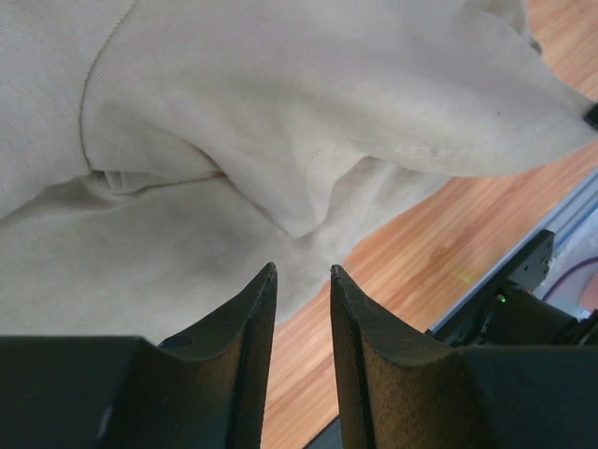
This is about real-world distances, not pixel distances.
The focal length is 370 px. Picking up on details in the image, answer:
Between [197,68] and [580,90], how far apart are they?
0.335m

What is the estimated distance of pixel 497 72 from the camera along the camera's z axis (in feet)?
0.530

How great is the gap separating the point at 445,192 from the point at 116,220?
203mm

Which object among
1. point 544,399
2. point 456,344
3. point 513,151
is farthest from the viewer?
point 456,344

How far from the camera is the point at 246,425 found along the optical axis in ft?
0.243

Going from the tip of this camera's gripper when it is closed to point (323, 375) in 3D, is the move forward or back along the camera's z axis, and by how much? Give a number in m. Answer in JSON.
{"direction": "forward", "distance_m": 0.099}

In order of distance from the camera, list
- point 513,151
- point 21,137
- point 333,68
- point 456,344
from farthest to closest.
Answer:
point 456,344 → point 513,151 → point 333,68 → point 21,137

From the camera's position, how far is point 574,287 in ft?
1.637

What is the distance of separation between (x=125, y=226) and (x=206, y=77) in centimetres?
6.0

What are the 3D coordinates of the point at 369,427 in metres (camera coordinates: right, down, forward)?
(0.012, 0.036, 0.066)

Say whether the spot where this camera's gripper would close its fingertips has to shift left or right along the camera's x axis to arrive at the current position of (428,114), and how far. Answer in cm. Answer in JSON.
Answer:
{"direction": "right", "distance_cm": 4.8}

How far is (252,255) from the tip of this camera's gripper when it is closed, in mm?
29

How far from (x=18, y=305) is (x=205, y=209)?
71mm

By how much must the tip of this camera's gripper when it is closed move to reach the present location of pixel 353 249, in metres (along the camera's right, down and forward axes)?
(0.030, -0.007, 0.066)

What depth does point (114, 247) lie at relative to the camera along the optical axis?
0.131m

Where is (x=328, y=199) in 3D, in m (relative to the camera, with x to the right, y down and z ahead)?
(0.011, -0.013, 0.170)

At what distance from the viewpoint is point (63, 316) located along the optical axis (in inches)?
5.17

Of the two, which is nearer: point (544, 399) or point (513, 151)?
point (544, 399)

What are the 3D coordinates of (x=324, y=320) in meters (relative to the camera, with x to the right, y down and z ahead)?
(0.012, 0.058, 0.226)

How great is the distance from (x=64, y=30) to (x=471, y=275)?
0.322 meters

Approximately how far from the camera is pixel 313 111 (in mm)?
137

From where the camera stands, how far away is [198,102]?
11.9 cm

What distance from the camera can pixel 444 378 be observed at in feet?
0.123

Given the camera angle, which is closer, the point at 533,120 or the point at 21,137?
the point at 21,137

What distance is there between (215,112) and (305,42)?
0.130 ft

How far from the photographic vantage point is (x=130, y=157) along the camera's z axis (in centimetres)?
11.6
